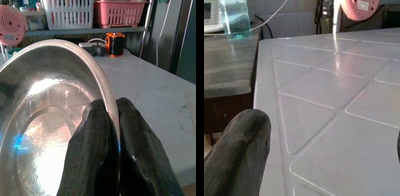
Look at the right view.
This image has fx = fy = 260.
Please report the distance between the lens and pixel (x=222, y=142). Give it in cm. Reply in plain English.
The distance between the lens and pixel (x=222, y=142) is 7.7 cm.
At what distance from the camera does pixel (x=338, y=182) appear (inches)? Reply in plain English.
From where the picture was taken, pixel (x=338, y=182) is about 7.6 in away.
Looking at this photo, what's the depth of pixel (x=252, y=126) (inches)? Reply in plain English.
The z-distance from the camera to pixel (x=252, y=126) is 3.5 in.
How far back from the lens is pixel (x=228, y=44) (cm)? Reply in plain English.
The estimated depth of pixel (x=228, y=44) from the camera is 67.9 cm.
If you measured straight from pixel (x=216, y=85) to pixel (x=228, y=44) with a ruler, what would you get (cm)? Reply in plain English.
Pixel (x=228, y=44) lies at a distance from pixel (x=216, y=85) of about 29.1 cm.
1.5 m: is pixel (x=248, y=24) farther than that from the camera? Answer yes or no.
No
